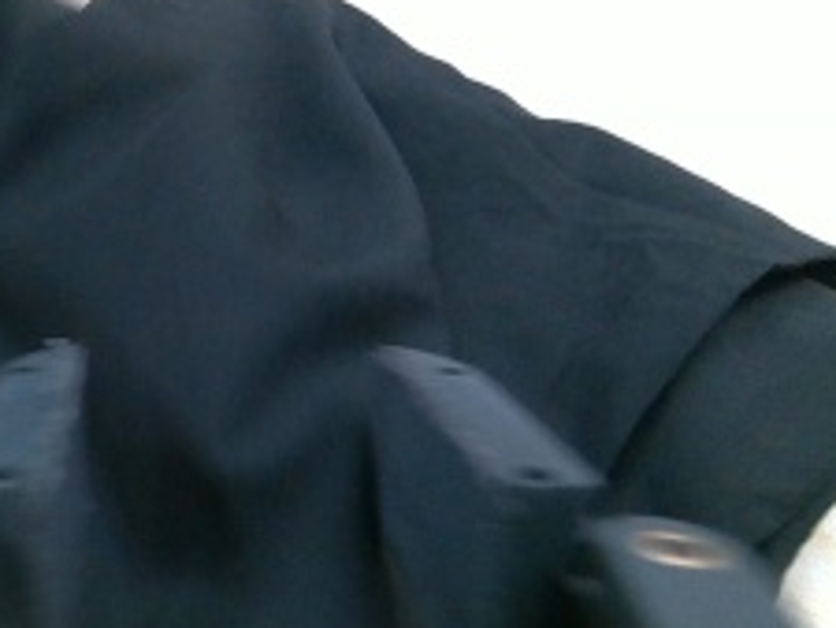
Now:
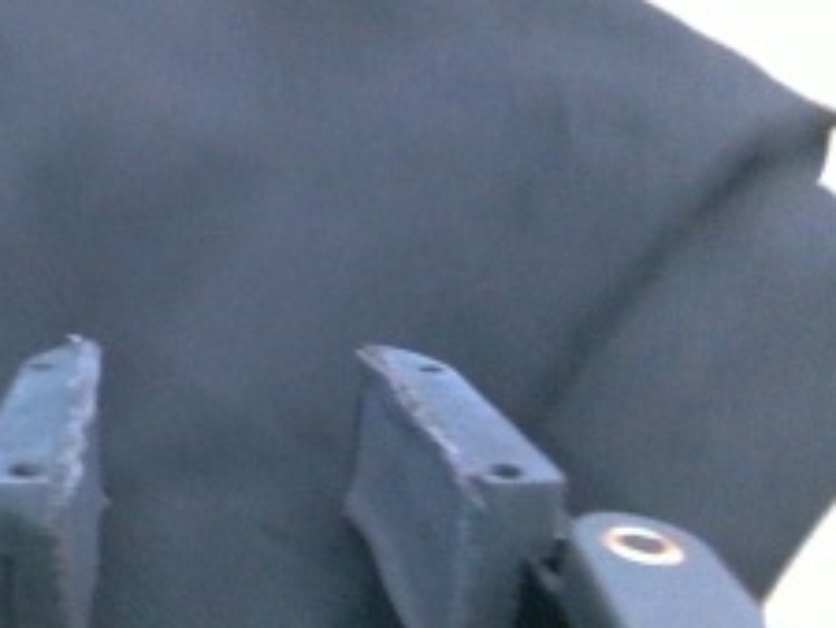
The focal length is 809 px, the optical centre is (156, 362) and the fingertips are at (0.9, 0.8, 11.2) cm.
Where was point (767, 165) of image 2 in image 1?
[786, 279]
